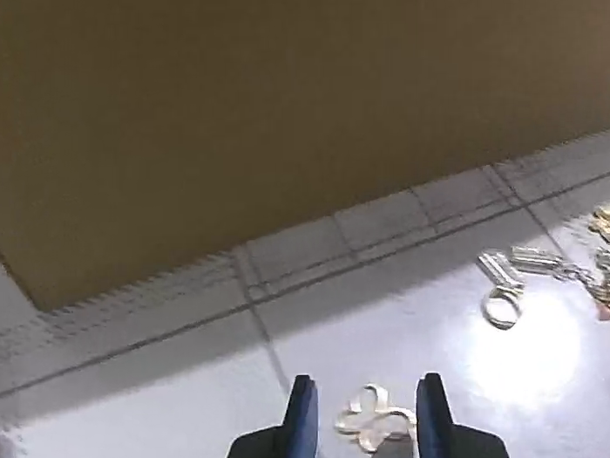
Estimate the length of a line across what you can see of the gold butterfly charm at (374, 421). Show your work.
True span ≈ 1.6 cm
Edge pixels: (350, 401), (395, 438)
Apparent span = sqrt((395 - 350)^2 + (438 - 401)^2) = 58 px
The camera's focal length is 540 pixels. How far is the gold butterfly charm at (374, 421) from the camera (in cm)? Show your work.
Depth = focal length * true span / apparent span = 540 * 1.6 / 58 = 14.9 cm
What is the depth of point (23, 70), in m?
0.087
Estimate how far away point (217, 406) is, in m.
0.136
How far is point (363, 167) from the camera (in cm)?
16.4
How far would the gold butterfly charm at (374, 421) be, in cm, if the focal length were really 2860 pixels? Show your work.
Depth = focal length * true span / apparent span = 2860 * 1.6 / 58 = 78.9 cm
